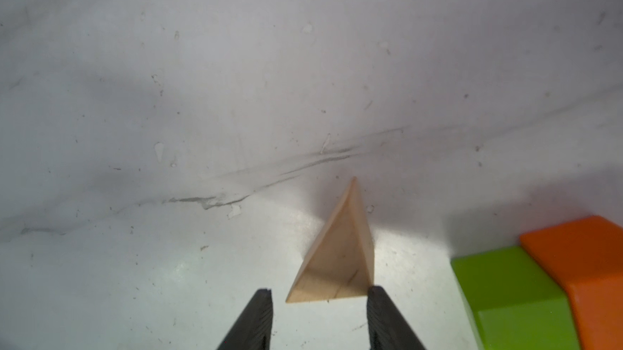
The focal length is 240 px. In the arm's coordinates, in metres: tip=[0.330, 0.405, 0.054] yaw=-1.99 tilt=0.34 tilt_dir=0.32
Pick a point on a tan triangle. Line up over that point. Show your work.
Tan triangle: pixel (340, 252)
Going straight down, the gripper lands at: (322, 289)
Gap right in the image ≈ 0.007 m
Gap up in the image ≈ 0.018 m
Image right, in the arm's axes = (cos(yaw), sin(yaw)) = (cos(-1.99), sin(-1.99)) = (-0.407, -0.913)
Image up, in the arm's axes = (-sin(yaw), cos(yaw)) = (0.913, -0.407)
Move = gap right × image right + gap up × image up = 0.007 × (-0.407, -0.913) + 0.018 × (0.913, -0.407) = (0.014, -0.014) m
Target = tip + move = (0.330, 0.405) + (0.014, -0.014) = (0.344, 0.391) m
Length of the move = √(0.014² + (-0.014)²) = 0.01980 m
Lined up already (within 0.02 m)? 0.01980 < 0.02, so yes
